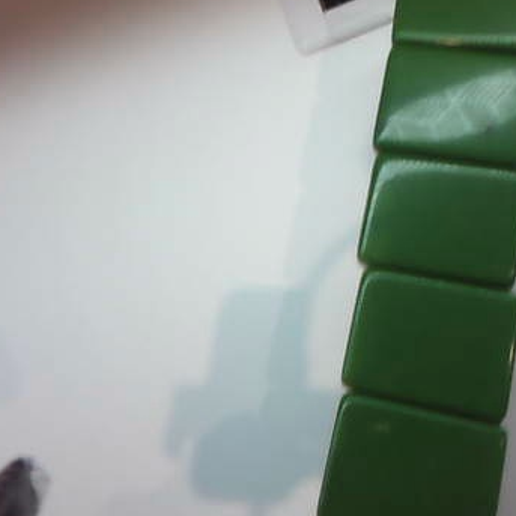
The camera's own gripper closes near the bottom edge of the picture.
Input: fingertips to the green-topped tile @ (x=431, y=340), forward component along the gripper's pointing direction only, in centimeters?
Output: approximately 7.6 cm
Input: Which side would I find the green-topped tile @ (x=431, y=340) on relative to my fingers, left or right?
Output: right
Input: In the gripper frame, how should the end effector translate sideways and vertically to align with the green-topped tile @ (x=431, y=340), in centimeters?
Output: right: 2.8 cm / down: 3.5 cm
